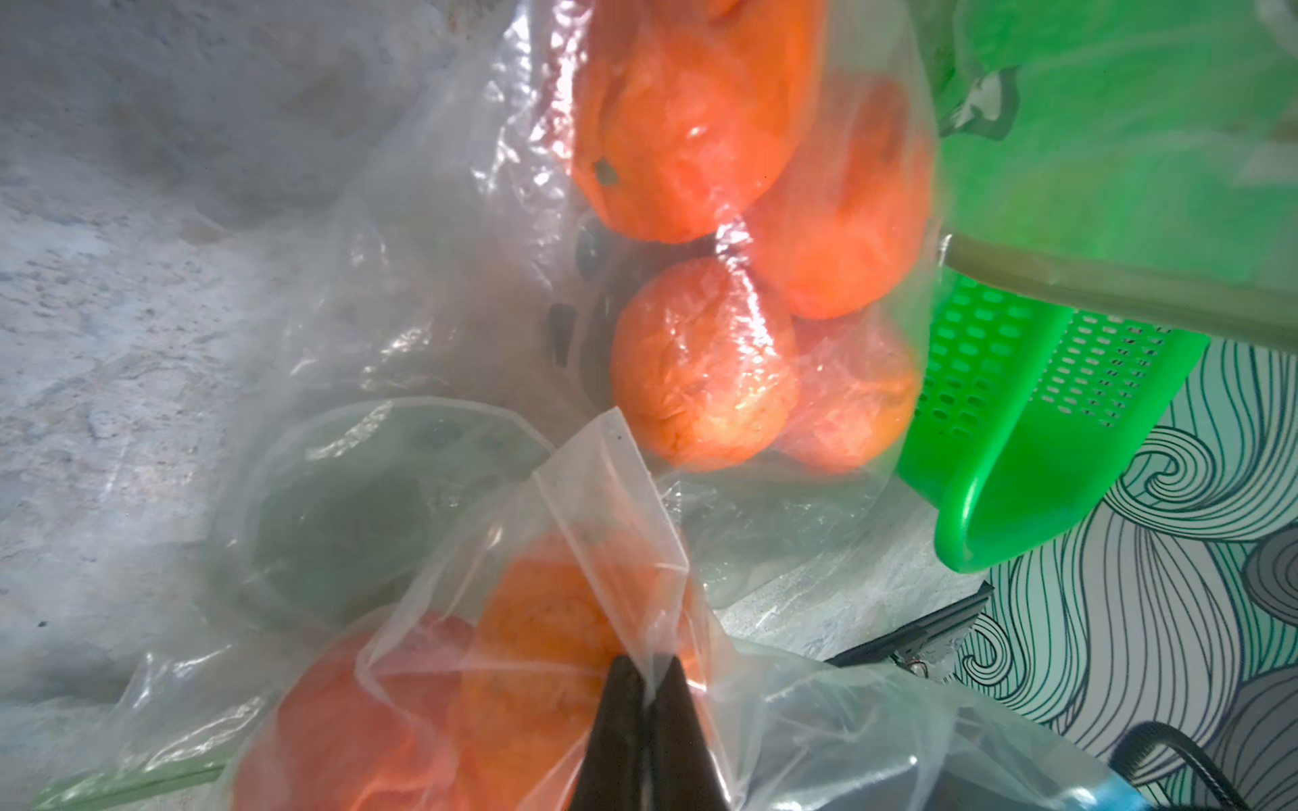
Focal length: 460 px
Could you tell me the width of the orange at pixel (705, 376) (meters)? 0.058 meters
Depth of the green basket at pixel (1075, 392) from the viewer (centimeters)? 33.7 centimeters
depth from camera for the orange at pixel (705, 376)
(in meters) 0.134 meters
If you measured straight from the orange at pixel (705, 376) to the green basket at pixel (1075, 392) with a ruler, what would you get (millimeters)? 366 millimeters
